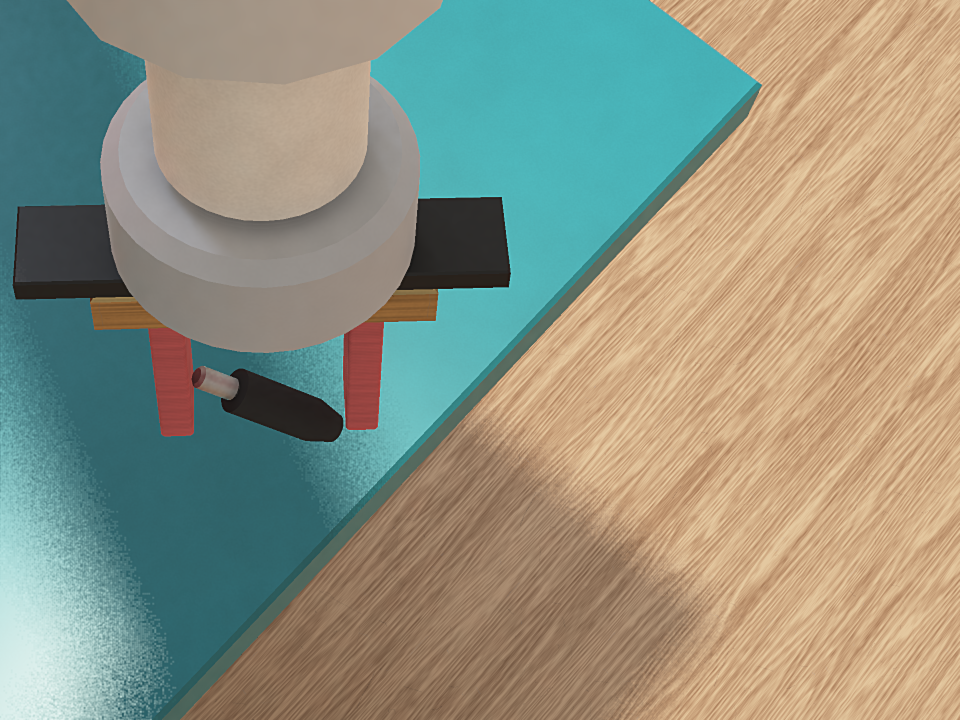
Pick the farther one: the spot at pixel (287,188) or the plug at (271,404). Reply in plain English. Answer: I think the plug at (271,404).
What's the z-distance of the spot at pixel (205,156) from the camera, in m? Reply in plain English. Answer: 0.345m.
i need the depth for the spot at pixel (145,234)
In m, please. Reply in plain English. Answer: Close to 0.360m.
